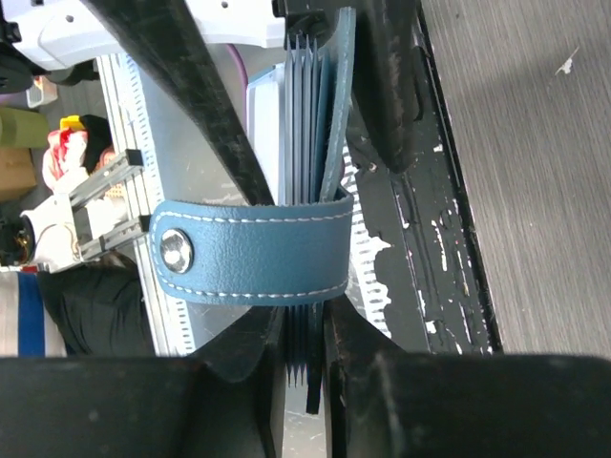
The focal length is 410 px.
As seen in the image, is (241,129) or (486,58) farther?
(486,58)

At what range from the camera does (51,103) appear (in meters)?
2.712

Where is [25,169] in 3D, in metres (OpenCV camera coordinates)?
(-2.028, -0.431, 3.000)

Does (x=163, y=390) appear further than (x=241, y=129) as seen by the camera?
No

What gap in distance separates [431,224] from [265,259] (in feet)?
1.139

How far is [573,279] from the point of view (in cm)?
33.4

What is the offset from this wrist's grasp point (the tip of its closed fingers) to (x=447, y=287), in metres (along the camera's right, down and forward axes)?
(0.140, 0.038, 0.252)

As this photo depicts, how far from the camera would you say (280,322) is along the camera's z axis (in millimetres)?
101

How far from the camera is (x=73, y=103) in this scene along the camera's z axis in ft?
8.132

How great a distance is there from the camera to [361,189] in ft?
1.475

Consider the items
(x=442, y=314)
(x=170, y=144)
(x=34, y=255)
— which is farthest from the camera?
(x=34, y=255)

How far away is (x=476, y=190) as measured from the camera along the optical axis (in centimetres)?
37.7

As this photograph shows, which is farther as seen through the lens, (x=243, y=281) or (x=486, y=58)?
(x=486, y=58)

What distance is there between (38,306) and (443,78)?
1.030 metres

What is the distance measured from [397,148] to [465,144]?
0.977 feet

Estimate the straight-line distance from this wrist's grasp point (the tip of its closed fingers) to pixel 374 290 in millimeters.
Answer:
314

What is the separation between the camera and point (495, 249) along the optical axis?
37.1 cm

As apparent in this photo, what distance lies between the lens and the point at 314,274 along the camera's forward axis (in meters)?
0.086

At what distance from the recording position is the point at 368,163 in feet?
1.450

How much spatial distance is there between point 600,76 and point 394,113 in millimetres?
301

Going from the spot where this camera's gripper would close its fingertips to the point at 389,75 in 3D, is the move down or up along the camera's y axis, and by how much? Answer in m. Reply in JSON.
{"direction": "up", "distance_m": 0.057}

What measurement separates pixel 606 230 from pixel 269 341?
1.100 feet

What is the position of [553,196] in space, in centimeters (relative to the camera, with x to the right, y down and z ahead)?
(20.6, -2.7, 33.8)

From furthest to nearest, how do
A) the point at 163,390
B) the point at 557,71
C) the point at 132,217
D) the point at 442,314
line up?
the point at 132,217 → the point at 442,314 → the point at 557,71 → the point at 163,390

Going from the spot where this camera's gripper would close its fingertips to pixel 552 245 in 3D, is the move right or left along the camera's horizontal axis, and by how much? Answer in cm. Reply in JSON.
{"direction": "right", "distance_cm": 20.8}

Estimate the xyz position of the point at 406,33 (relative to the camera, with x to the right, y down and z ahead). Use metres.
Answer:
(0.024, -0.046, 0.096)
